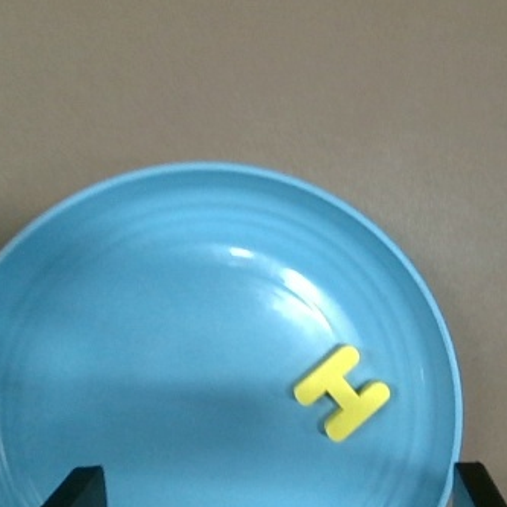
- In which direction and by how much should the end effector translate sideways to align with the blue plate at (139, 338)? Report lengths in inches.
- About 2.4 inches to the left, I think.
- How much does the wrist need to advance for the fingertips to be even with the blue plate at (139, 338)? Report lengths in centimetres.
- Approximately 7.5 centimetres.
